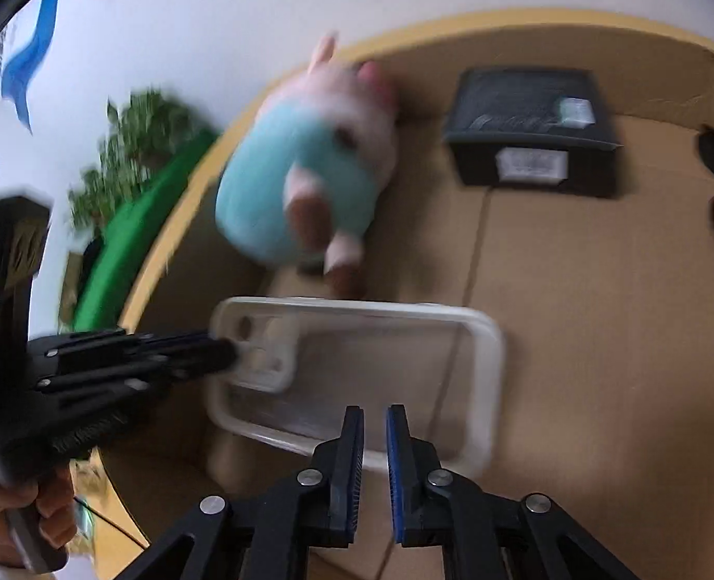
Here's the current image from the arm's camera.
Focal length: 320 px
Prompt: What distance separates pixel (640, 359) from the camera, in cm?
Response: 9.9 centimetres

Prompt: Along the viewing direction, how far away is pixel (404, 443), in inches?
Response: 3.5 inches

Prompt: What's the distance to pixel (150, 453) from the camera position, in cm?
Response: 16.6 centimetres

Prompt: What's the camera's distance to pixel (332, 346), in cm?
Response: 18.2 centimetres

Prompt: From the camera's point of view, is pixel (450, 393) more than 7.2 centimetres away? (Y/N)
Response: Y

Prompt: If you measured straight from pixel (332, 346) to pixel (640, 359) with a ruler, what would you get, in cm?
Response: 16.3 centimetres

